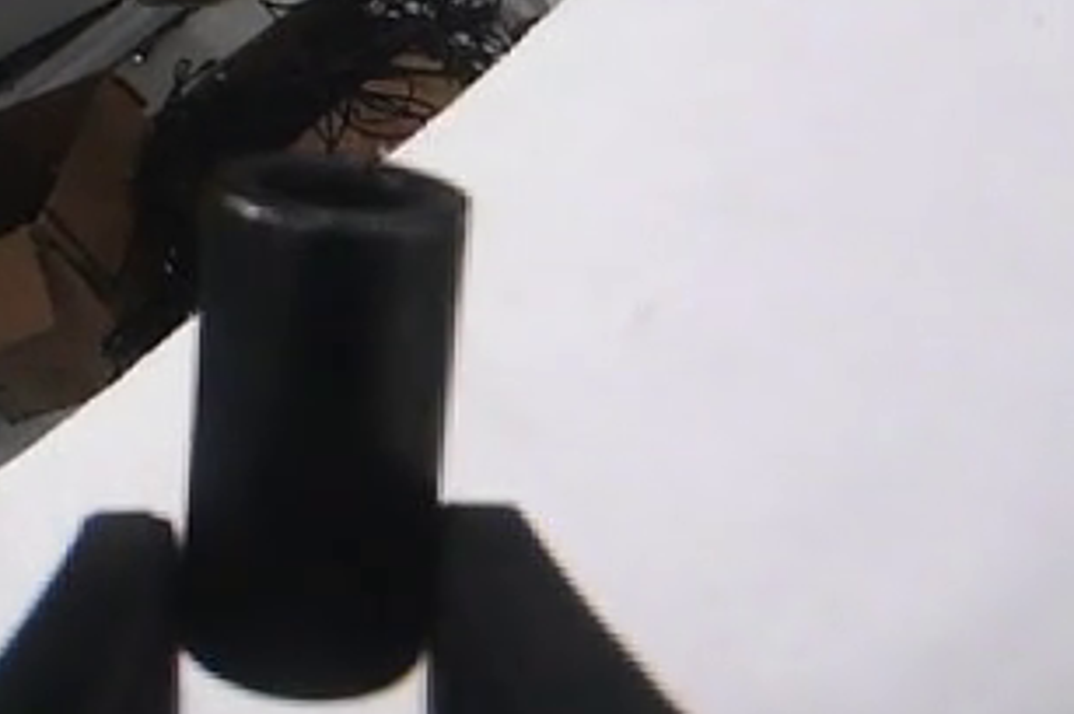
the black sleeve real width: 1.7 cm.
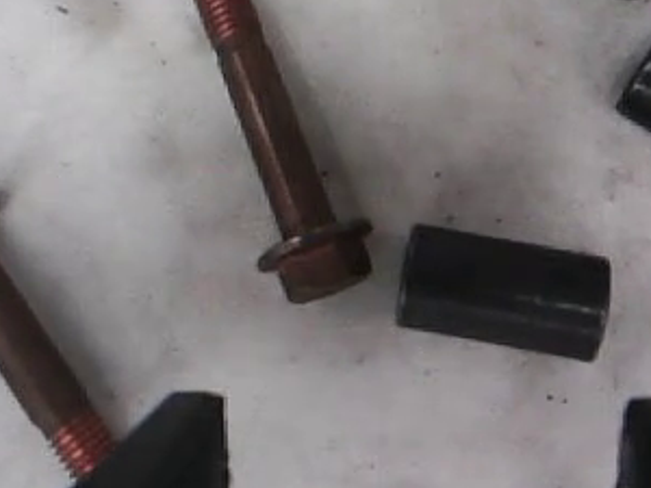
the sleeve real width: 1.7 cm.
